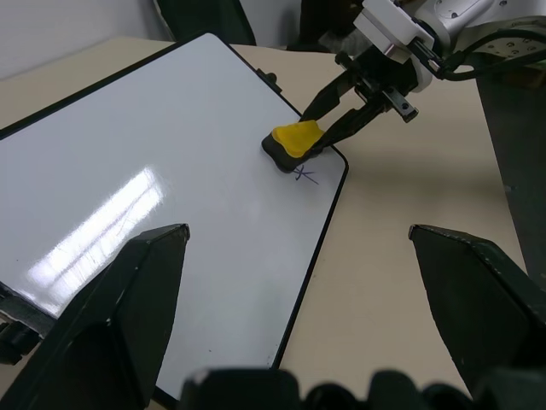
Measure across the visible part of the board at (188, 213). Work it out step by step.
Real size ≈ 19.9 cm
Edges: (37, 112), (303, 290)
Size in pixels = √((303 - 37)² + (290 - 112)²) = 320 px
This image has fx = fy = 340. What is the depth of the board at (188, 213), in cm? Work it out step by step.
Depth = focal length · real size / size in pixels = 340 · 19.9 / 320 = 21.1 cm
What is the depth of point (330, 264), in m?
0.272
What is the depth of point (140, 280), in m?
0.066
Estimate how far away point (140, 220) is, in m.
0.195
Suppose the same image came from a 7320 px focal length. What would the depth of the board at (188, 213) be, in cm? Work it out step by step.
Depth = focal length · real size / size in pixels = 7320 · 19.9 / 320 = 455.2 cm
